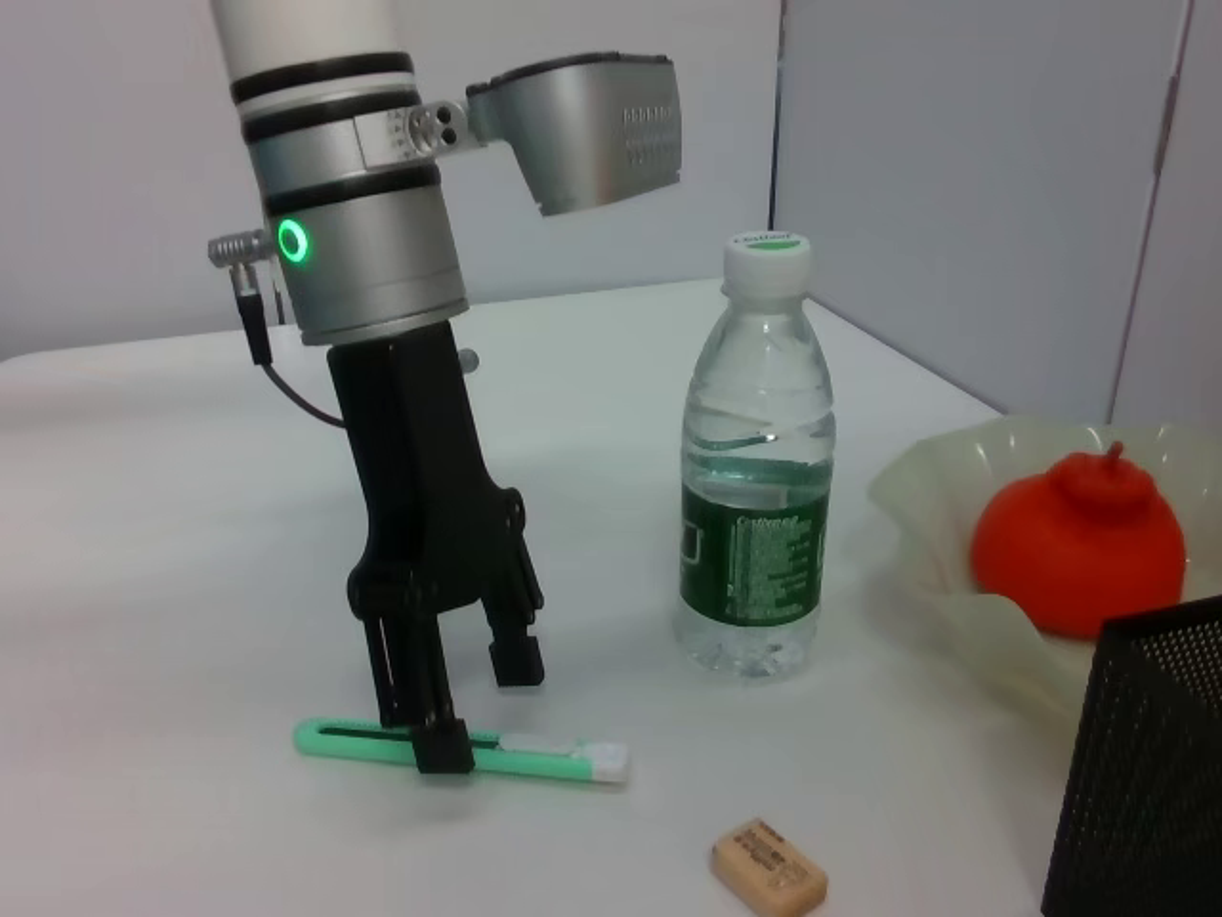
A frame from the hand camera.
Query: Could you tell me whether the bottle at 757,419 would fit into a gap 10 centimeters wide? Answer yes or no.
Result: yes
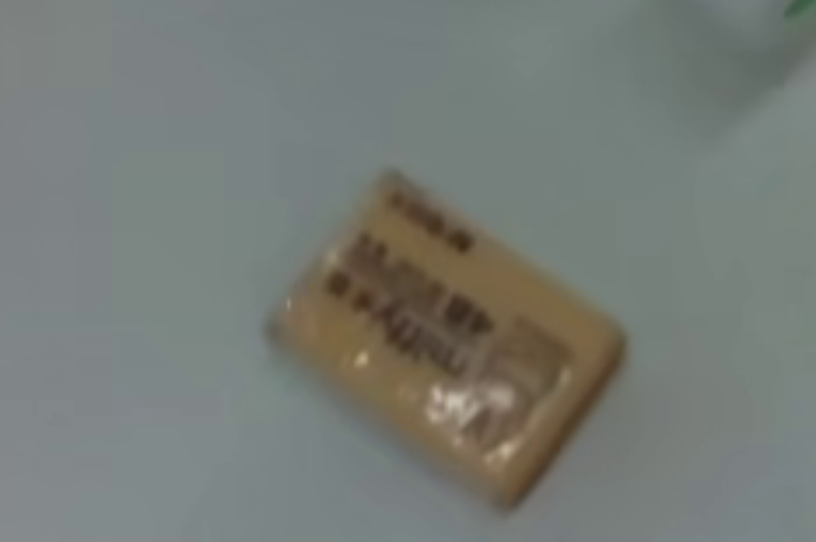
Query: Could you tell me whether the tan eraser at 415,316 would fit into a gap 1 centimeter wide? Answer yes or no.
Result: no
